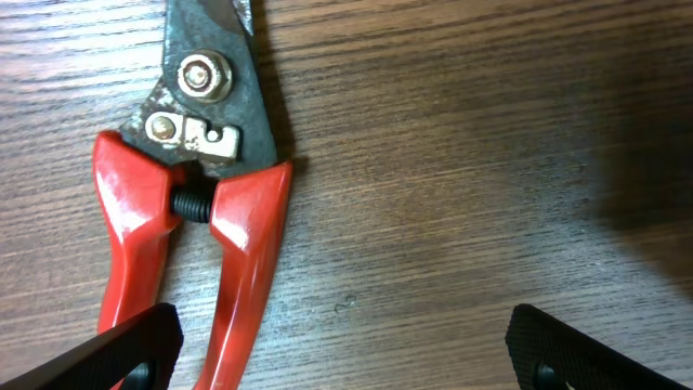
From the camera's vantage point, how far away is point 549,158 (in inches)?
4.06

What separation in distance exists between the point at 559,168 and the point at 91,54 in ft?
0.442

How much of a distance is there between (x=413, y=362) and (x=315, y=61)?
0.107 m

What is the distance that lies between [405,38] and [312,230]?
0.061 m

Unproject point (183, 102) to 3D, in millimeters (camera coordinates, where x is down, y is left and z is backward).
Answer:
(-23, 40, -86)

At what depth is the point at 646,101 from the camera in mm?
98

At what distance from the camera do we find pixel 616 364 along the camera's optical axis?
6.2cm

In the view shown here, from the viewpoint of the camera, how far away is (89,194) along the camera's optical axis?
10.4 cm

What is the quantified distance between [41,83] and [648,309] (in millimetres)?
202

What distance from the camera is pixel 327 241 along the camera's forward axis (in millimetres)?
110

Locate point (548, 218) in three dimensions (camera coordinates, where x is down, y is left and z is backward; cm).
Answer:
(0.7, -6.3, -10.9)

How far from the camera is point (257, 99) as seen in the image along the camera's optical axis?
3.38 inches

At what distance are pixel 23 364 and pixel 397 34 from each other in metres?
0.167

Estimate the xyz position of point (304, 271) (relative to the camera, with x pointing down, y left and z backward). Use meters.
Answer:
(0.024, 0.014, -0.114)

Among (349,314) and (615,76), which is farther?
(349,314)

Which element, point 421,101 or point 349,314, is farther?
point 349,314

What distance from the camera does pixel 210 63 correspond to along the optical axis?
0.080m

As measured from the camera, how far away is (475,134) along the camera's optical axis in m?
0.101

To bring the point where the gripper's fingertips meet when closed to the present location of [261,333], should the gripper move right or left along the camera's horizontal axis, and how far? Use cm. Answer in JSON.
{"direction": "left", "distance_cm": 2.9}

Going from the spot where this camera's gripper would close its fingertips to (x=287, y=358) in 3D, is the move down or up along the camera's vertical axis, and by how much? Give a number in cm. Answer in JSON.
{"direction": "down", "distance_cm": 2.4}

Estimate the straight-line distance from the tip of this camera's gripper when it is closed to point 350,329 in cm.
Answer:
2.9

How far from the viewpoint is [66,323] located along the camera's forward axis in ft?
0.389

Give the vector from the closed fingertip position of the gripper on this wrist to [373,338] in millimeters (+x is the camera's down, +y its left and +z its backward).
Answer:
(16, -10, -27)

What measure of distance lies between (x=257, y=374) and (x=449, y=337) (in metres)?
0.070
